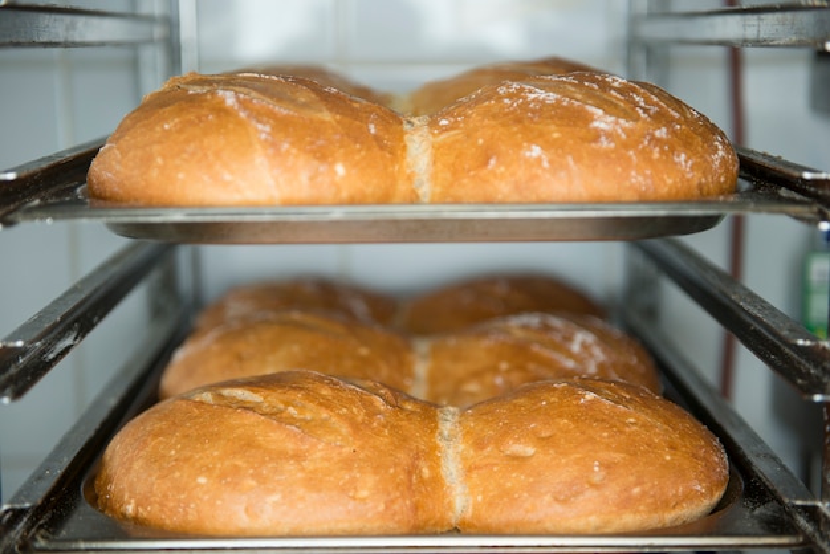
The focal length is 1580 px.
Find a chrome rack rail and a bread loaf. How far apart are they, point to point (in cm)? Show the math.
Chrome rack rail: pixel (748, 318), depth ≈ 99.6 cm
Bread loaf: pixel (411, 149), depth ≈ 100.1 cm
Difference across the image ≈ 23.8 cm
Depth difference = 100.1 - 99.6 = 0.5 cm
Distance = √(difference across the image² + depth difference²) = √(23.8² + 0.5²) = 23.8 cm
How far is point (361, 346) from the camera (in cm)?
115.9
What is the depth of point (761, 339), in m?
0.968
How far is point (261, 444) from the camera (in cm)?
93.4
